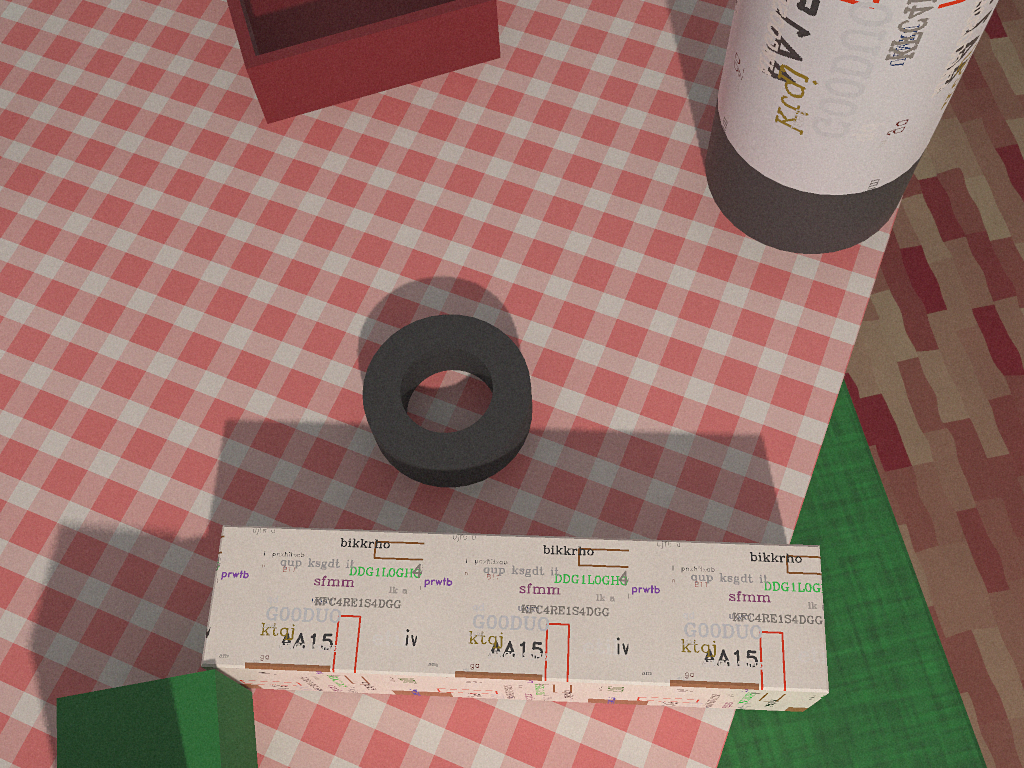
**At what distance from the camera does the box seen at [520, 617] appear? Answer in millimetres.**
Maybe 334 millimeters.

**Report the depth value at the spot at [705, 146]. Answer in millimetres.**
Close to 446 millimeters.

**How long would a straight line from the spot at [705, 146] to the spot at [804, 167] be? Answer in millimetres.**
approx 75 millimeters

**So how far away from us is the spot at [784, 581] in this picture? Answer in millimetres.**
Roughly 335 millimeters.

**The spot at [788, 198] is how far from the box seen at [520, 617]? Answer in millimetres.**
About 175 millimeters.

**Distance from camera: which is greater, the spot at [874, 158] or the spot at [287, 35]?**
The spot at [287, 35] lies farther out.

